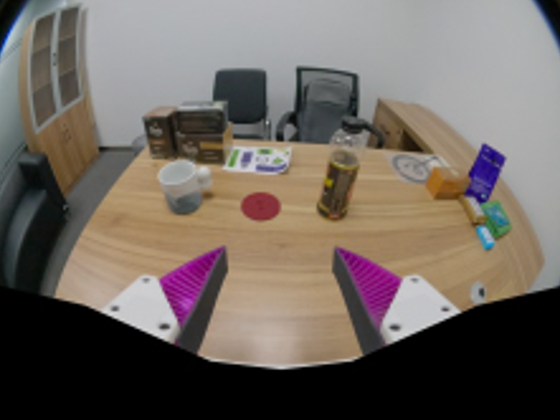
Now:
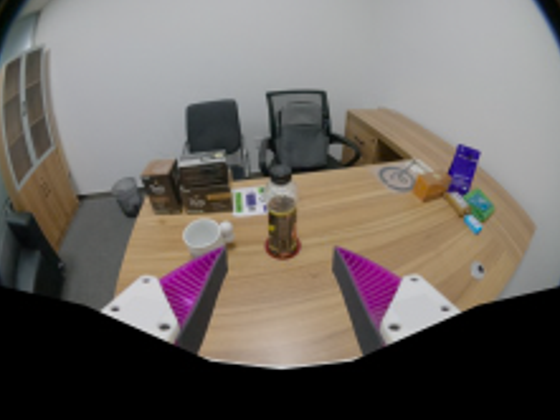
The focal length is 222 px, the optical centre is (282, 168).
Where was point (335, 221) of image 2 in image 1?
hidden
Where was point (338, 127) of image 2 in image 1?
[366, 114]
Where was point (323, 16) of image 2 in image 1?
[364, 2]
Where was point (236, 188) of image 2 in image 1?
[236, 145]
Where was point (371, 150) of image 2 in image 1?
[394, 141]
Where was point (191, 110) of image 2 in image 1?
[219, 75]
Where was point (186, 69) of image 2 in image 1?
[221, 36]
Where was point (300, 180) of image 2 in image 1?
[304, 149]
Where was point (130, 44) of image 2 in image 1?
[169, 7]
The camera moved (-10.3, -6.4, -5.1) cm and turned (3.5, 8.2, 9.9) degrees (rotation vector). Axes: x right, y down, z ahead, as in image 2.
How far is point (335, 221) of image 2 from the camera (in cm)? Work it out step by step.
Match in image 1: hidden, so can't triangulate
Depth ≈ 60.8 cm
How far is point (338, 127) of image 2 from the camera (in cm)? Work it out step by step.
Match in image 1: (366, 114)
Lens distortion: too large to triangulate
Depth ≈ 203.7 cm
